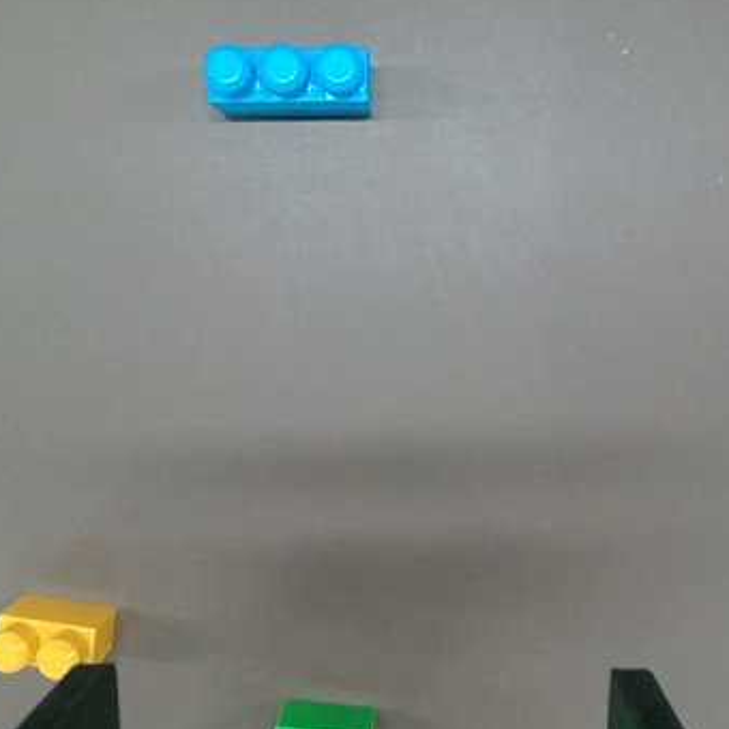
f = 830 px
The block at [281, 82] lies ahead of the gripper tips, along the gripper axis, by 32 centimetres.
The side of the gripper that the block at [281, 82] is on is the left.
The end-effector-frame vertical offset from the gripper line to the block at [281, 82] comes out to 20 centimetres up.
